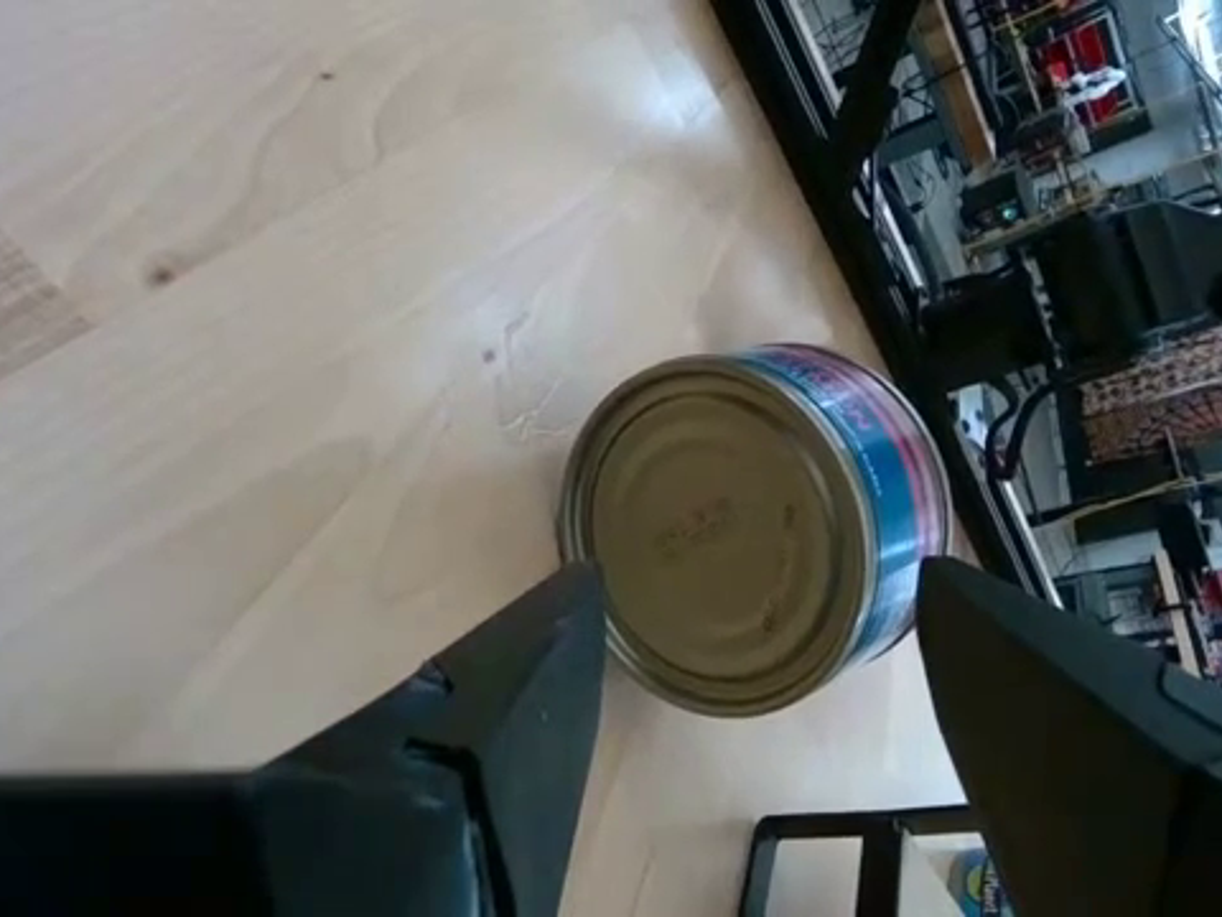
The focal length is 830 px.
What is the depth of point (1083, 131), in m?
3.419
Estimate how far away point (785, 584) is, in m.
0.162
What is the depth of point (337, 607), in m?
0.143
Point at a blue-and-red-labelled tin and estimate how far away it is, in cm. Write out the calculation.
Position in the image: (757, 500)
Edges: (677, 361), (837, 673)
Size in the image = sqrt((837 - 677)^2 + (673 - 361)^2) = 351 px
True size ≈ 6.9 cm
Distance = focal length * true size / size in the image = 830 * 6.9 / 351 = 16.3 cm
